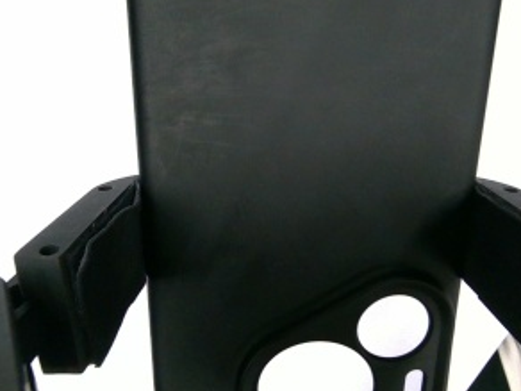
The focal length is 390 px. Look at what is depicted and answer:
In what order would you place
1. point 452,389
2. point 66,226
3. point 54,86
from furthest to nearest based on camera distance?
point 452,389 → point 54,86 → point 66,226

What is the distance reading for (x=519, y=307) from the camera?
7.4 cm

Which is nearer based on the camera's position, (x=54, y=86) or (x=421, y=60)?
(x=421, y=60)

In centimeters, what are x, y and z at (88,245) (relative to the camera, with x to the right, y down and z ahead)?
(-3.1, 0.9, 7.0)

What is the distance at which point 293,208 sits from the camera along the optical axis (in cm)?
8.3

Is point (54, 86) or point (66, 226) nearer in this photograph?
point (66, 226)

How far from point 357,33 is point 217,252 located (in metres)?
0.054

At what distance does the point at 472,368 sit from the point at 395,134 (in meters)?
0.215

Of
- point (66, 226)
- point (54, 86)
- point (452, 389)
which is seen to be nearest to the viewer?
point (66, 226)

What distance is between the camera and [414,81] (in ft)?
0.254

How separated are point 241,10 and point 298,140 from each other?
2.7 centimetres

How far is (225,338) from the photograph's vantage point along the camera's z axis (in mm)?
91

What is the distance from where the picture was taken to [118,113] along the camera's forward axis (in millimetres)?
200

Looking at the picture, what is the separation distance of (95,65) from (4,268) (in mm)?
121

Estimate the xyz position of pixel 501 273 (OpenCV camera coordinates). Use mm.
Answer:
(51, 16, 78)

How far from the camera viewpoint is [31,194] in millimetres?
208

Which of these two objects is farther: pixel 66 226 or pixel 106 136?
pixel 106 136

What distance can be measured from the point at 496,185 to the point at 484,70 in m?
0.026

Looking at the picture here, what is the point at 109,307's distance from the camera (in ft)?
0.256

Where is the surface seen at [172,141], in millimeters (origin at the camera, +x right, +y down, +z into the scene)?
(-18, -11, 80)

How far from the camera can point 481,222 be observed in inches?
3.28

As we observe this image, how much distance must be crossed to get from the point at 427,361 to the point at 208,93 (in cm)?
7.8

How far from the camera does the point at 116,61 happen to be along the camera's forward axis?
0.638 ft
